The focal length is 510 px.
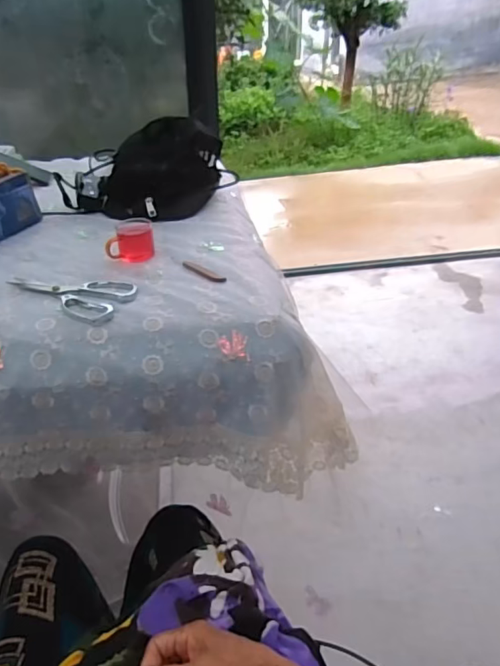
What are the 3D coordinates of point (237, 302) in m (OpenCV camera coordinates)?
(-0.020, -0.037, 0.636)

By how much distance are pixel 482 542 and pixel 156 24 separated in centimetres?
193.1

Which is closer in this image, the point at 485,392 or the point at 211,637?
the point at 211,637

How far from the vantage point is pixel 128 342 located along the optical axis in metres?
0.583

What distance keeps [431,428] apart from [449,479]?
6.97 inches

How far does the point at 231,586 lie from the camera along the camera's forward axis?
20.31 inches

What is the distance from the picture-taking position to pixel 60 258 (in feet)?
2.437

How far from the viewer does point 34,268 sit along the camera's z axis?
0.714 metres

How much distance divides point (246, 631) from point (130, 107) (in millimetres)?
2071

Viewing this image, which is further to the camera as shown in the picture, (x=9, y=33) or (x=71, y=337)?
(x=9, y=33)

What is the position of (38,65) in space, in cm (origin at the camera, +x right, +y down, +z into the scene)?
(-82.9, -104.0, 190.9)

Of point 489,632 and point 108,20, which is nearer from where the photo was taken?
point 489,632

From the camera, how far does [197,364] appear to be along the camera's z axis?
23.07 inches

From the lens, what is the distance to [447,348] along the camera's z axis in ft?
6.098

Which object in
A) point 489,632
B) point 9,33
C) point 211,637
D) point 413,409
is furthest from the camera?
point 9,33

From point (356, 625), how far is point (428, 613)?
165mm

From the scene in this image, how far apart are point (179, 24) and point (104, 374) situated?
1763 millimetres

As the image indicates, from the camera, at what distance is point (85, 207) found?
0.905m

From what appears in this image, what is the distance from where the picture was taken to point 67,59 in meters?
1.925

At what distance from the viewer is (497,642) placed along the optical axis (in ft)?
3.337

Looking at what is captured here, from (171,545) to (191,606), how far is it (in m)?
0.163

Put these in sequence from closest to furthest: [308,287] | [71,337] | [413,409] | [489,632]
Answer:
[71,337] → [489,632] → [413,409] → [308,287]

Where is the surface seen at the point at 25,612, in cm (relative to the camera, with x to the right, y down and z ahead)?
(-25.5, 31.7, 53.6)
